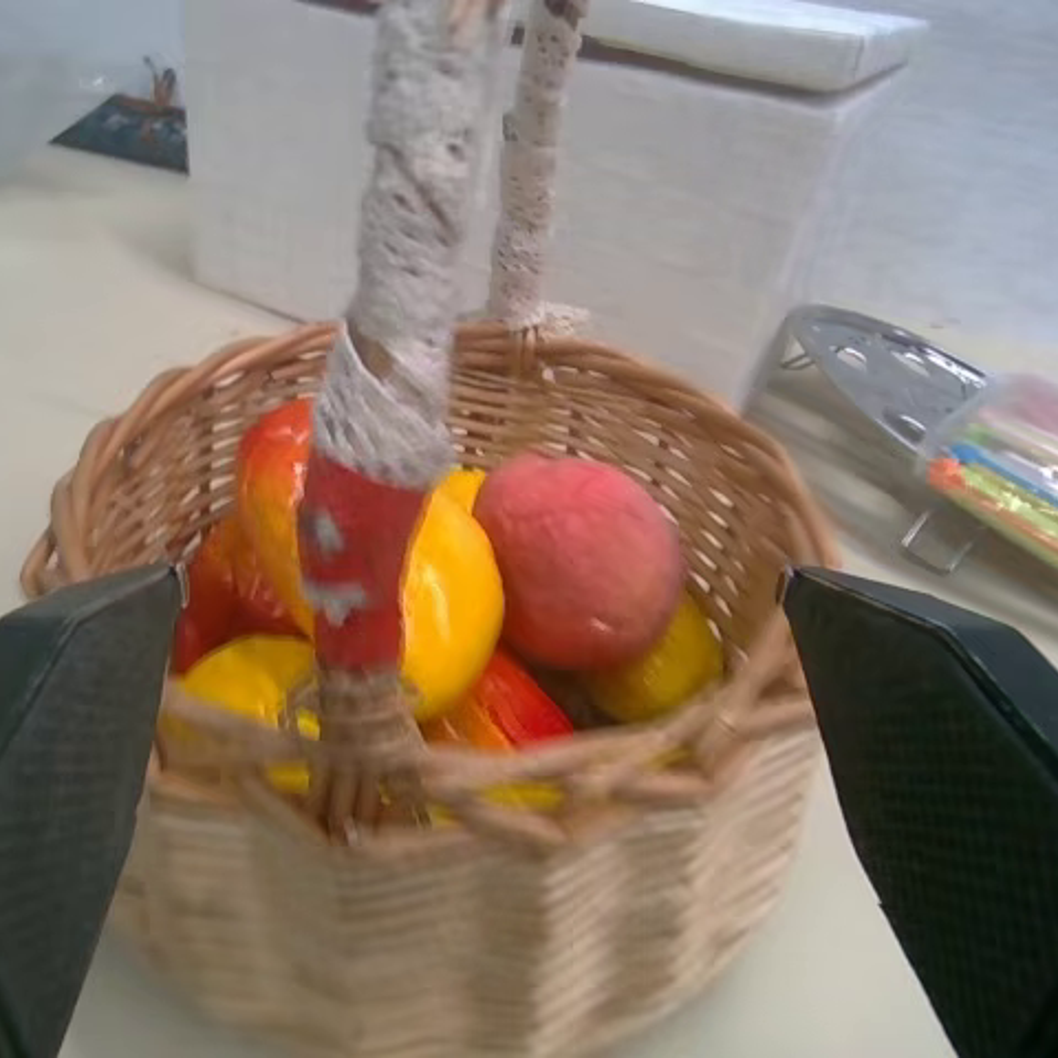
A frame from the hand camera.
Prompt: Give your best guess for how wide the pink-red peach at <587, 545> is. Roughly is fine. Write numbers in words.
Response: Five centimetres.

